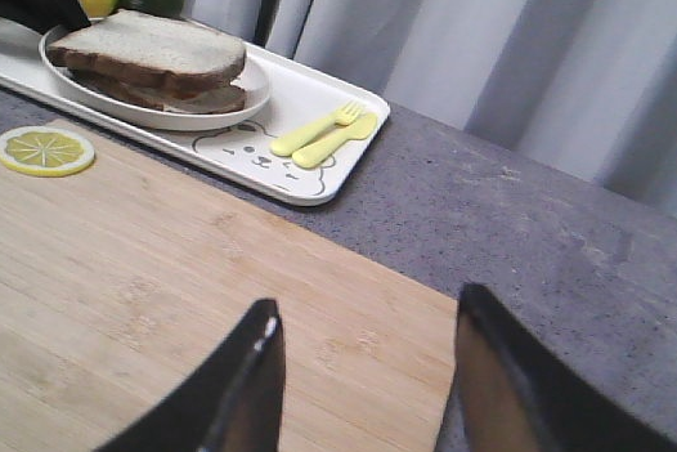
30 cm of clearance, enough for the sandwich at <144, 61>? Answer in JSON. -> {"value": true}
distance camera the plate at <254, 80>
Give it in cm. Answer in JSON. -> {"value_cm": 64.3}
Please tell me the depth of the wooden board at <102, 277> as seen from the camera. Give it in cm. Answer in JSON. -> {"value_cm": 34.3}
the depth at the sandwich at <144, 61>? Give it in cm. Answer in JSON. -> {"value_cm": 50.9}
